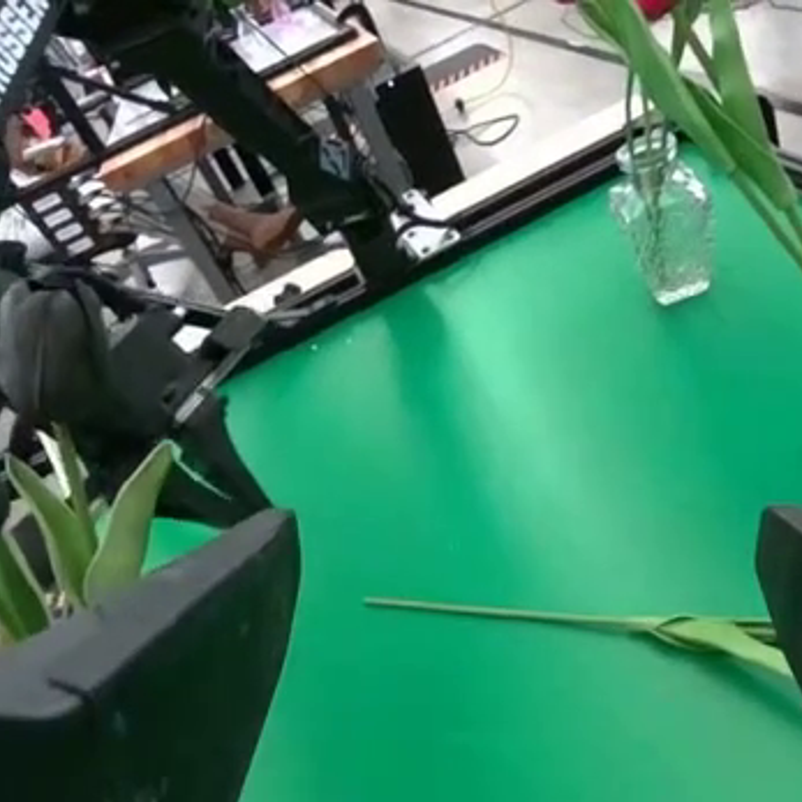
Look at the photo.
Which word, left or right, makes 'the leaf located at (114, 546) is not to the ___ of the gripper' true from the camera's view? Right.
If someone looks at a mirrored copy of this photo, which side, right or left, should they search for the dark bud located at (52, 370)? Right.
